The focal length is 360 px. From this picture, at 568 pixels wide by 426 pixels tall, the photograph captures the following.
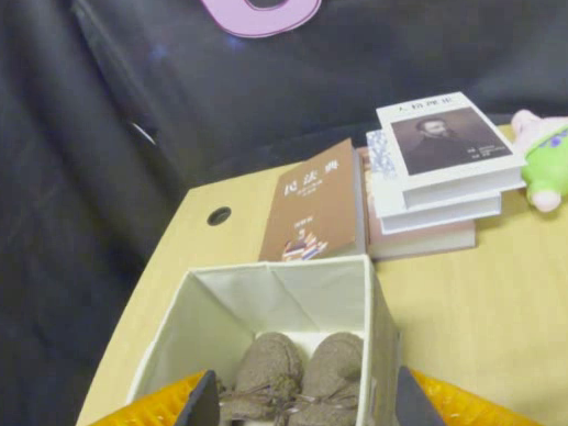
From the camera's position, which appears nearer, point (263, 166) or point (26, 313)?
point (26, 313)

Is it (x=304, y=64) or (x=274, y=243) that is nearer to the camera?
(x=274, y=243)

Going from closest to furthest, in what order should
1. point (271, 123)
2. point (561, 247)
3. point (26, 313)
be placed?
point (561, 247), point (26, 313), point (271, 123)

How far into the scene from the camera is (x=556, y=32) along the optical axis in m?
0.511

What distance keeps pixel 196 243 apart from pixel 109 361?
330 mm

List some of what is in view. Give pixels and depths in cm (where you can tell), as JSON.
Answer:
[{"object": "brown book", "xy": [315, 205], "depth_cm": 53.9}, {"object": "open fabric storage box", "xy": [381, 348]}, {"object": "green plush toy", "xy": [566, 161], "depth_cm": 37.4}]

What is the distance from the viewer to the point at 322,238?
18.41 inches

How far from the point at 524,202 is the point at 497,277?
15.7 cm

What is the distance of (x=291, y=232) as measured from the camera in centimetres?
52.7

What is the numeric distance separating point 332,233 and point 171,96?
2.235ft

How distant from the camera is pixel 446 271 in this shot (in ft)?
1.413

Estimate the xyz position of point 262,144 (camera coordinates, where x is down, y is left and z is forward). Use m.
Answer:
(-0.211, 0.060, 0.950)

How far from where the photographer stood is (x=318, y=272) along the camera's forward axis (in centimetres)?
31.1

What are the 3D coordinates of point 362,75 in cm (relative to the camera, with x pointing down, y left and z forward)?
(-36.7, -17.2, 76.0)

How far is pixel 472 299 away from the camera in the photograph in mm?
385

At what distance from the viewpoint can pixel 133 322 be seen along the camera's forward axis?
633 mm

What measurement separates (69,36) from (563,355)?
3.981ft

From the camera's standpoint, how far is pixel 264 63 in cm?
79.0
